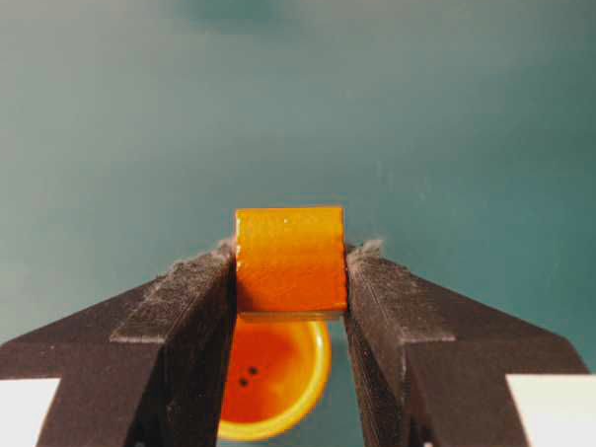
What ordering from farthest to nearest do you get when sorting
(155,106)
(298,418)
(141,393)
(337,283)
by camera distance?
(155,106) → (298,418) → (337,283) → (141,393)

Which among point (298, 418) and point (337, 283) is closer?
point (337, 283)

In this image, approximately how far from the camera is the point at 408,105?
1.149 ft

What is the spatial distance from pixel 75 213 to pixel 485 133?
0.708ft

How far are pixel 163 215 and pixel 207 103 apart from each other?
0.228ft

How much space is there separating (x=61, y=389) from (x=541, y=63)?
0.355m

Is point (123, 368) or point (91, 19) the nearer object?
point (123, 368)

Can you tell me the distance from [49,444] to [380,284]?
0.206 ft

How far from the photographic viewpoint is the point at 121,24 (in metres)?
0.361

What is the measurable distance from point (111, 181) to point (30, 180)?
0.129 ft

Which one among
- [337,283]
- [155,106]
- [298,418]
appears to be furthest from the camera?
[155,106]

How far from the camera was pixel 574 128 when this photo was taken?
0.351 metres

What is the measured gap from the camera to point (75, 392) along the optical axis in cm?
7.7

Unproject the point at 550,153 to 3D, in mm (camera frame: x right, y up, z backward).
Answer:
(134, 37, -343)

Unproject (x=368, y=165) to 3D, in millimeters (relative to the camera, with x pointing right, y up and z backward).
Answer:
(36, 30, -332)

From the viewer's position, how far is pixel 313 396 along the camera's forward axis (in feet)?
0.720

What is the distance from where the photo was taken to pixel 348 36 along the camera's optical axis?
1.208ft

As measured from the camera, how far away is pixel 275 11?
0.372 meters

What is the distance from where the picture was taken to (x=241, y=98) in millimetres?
344

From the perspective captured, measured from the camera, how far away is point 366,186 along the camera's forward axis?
1.069 feet

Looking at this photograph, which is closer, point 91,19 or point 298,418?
point 298,418

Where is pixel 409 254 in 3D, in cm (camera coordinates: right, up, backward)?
(5.4, -1.5, -31.1)
